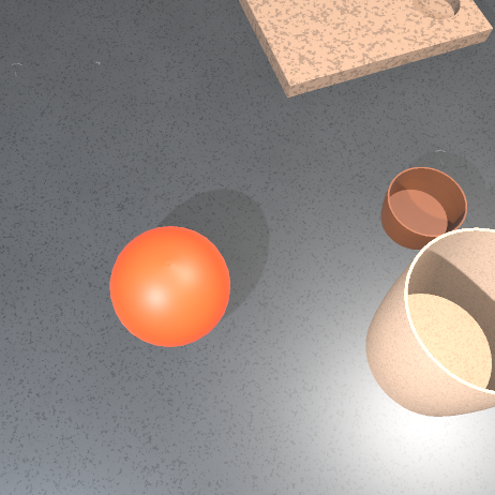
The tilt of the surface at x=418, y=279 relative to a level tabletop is 86°.
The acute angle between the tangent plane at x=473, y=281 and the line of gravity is 3°.
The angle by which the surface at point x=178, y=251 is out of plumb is 74°.
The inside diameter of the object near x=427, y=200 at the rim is 46 mm.
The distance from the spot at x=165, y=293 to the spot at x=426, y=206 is 192 mm.
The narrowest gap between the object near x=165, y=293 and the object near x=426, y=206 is 108 mm.
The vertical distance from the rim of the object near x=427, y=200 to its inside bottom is 23 mm.
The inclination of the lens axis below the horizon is 66°.
